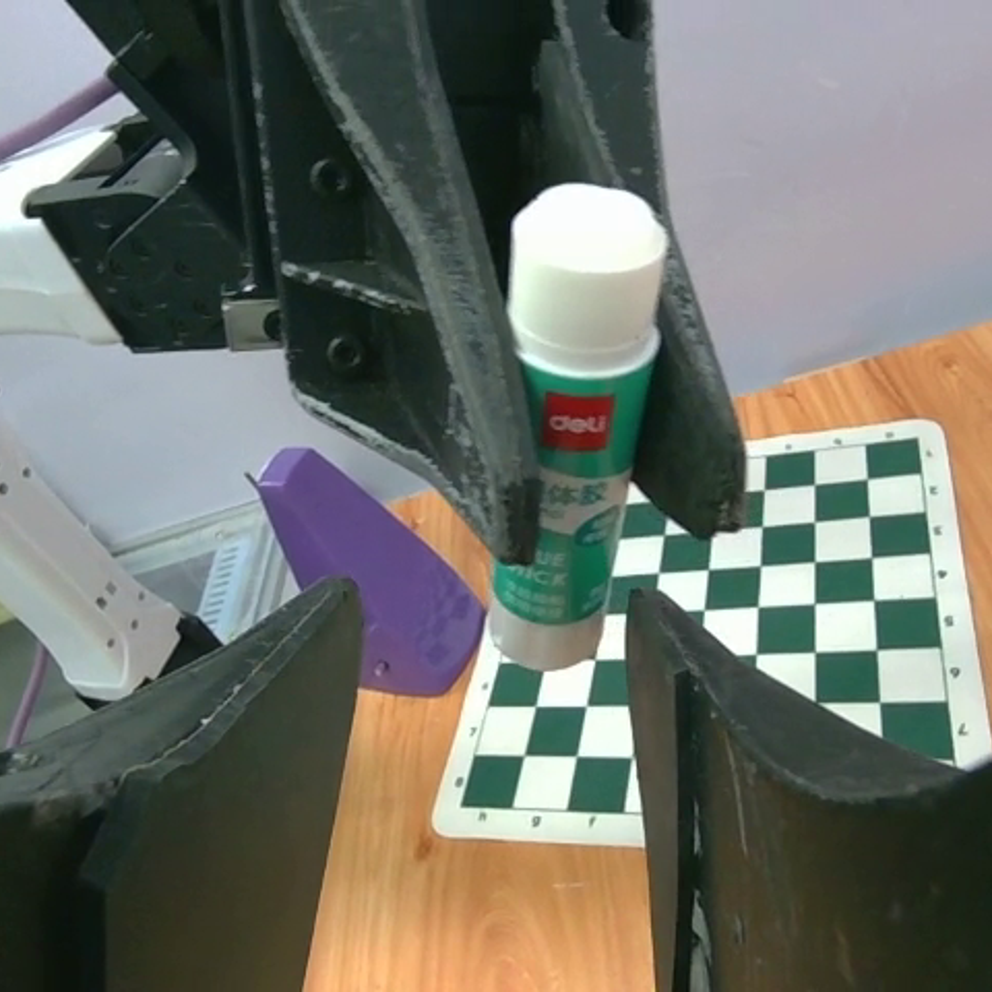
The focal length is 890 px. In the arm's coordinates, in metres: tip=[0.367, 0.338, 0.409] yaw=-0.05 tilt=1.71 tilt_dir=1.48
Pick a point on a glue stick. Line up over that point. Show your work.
Glue stick: at (579, 414)
Where the gripper would land: (491, 597)
Error right in the image ~ 0.027 m
Error up in the image ~ -0.012 m (as if seen from straight overhead; perspective puts the point's pixel above the landing spot)
Image right, in the arm's axes = (cos(yaw), sin(yaw)) = (cos(-0.05), sin(-0.05)) = (0.999, -0.050)
Image up, in the arm's axes = (-sin(yaw), cos(yaw)) = (0.050, 0.999)
Move = error right * image right + error up * image up = 0.027 * (0.999, -0.050) + (-0.012) * (0.050, 0.999) = (0.026, -0.013) m
Goal = tip + move = (0.367, 0.338) + (0.026, -0.013) = (0.393, 0.325) m
Length of the move = sqrt(0.026**2 + (-0.013)**2) = 0.029 m
Already lined up (within 0.02 m)? 0.029 >= 0.02, so no
